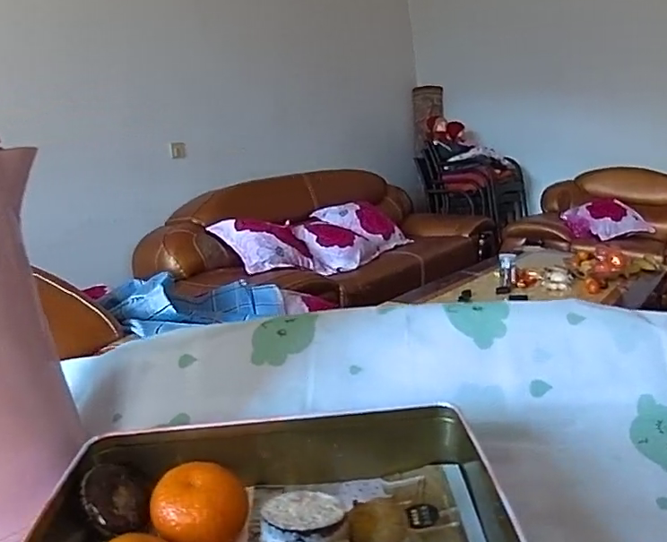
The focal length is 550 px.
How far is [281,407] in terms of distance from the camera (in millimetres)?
336

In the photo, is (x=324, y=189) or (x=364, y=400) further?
(x=324, y=189)

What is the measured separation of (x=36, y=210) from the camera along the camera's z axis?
89.08 inches

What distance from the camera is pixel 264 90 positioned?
3.361 meters

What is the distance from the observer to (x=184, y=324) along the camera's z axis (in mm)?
1261

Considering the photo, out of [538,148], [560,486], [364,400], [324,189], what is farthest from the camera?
[538,148]

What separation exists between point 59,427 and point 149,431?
57 mm

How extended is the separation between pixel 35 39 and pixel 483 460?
9.101ft

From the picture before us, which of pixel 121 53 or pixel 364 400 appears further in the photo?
pixel 121 53

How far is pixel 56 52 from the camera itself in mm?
2296

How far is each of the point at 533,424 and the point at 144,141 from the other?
2.767 meters

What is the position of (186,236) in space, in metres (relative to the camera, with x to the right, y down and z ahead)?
(-0.692, -0.180, 2.553)

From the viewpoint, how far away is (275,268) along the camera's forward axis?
2.373 m

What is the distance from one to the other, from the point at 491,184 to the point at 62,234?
290.1cm

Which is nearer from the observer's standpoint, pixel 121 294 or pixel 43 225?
pixel 121 294

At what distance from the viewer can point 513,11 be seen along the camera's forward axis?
13.308 ft

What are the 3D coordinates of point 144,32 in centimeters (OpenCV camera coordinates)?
(-99.0, -135.2, 268.0)

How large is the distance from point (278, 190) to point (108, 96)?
1.084 m

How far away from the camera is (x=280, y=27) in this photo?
3438 mm

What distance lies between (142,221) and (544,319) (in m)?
2.631

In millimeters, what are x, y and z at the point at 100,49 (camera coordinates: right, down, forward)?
(-1152, -1201, 2490)

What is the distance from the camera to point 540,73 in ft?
13.281

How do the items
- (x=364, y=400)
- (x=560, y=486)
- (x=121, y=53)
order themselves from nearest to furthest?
(x=560, y=486)
(x=364, y=400)
(x=121, y=53)
